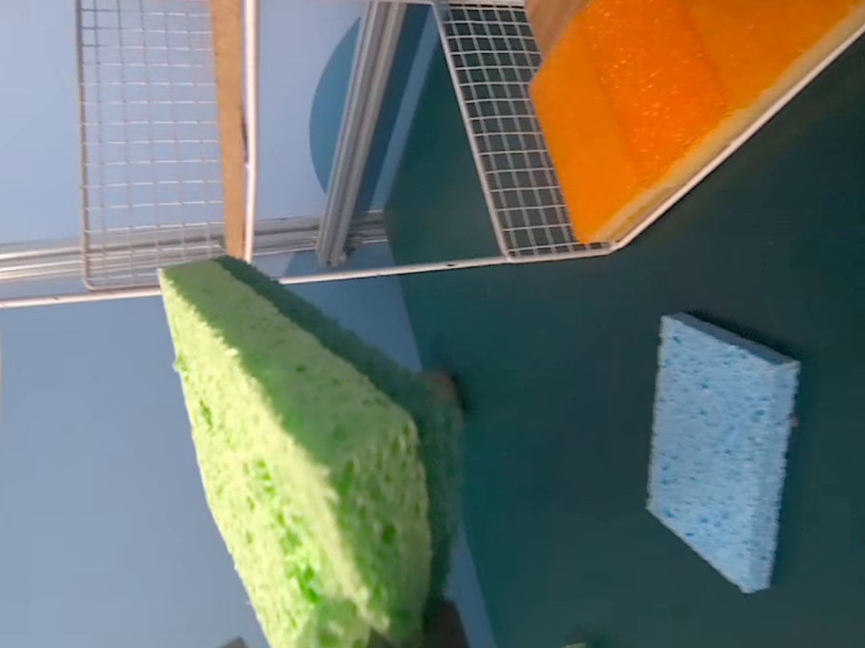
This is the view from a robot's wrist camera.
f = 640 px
Moving the blue sponge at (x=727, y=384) away from the photo's centre by pulling: which side is the puller on, right or left?
[A] right [B] left
[A] right
If one sentence says the blue sponge is not left of centre and another says the blue sponge is not right of centre, which sentence is correct, the first or the second?
[A] the first [B] the second
[A] the first
